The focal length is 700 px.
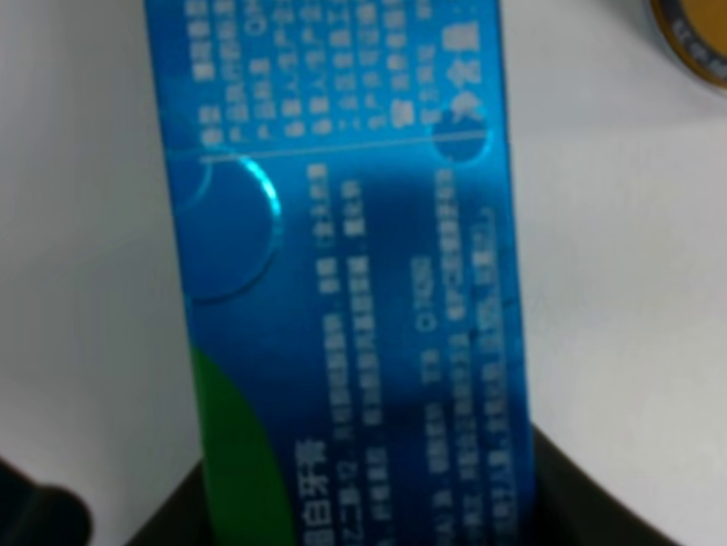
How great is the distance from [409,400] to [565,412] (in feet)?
0.35

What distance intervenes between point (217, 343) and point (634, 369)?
0.13m

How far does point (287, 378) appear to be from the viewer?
3.24 inches

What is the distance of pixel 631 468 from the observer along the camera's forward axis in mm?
178

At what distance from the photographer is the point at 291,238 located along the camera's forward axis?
0.266 ft

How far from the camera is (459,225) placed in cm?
8.1

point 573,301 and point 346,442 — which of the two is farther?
point 573,301

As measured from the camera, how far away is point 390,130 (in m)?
0.08

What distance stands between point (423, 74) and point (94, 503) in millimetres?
125

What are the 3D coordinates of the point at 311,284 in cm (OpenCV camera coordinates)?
(-0.6, 0.1, 8.2)

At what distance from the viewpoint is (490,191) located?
0.08 m

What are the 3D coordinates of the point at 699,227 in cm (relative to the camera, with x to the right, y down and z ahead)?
(8.5, -1.1, 17.8)

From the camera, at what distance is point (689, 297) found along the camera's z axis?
0.18m

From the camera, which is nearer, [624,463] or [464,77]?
[464,77]

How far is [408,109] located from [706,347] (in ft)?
0.44

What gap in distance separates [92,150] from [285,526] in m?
0.10

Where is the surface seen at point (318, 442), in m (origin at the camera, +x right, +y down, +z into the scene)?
(-0.005, 0.020, 0.083)

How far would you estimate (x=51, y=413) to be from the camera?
154mm

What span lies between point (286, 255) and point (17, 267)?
97 mm

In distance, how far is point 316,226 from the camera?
0.265 ft

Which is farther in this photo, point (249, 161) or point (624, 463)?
point (624, 463)
